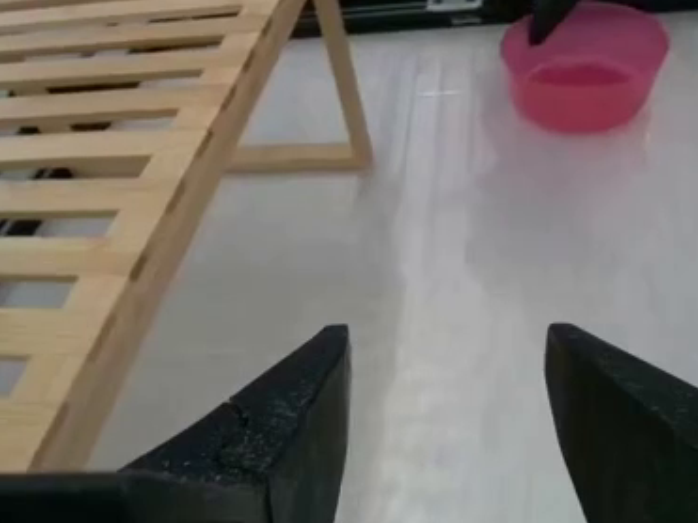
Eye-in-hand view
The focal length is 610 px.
The camera is separated from the surface at x=508, y=309 by 0.367m.
Seen from the camera, the surface at x=19, y=264 lies at a depth of 0.197m.
Between the surface at x=34, y=365 and the surface at x=595, y=132, the one closer to the camera is the surface at x=34, y=365.
Going straight from the surface at x=595, y=132 to the surface at x=602, y=209 covers 0.088m.
Seen from the camera, the surface at x=614, y=217 lies at a depth of 0.400m.
The distance of the surface at x=34, y=365 from the surface at x=508, y=309 is about 0.270m.
Seen from the camera, the surface at x=204, y=164 lies at a depth of 0.225m.
Looking through the camera, the surface at x=602, y=209 is about 0.406m away.
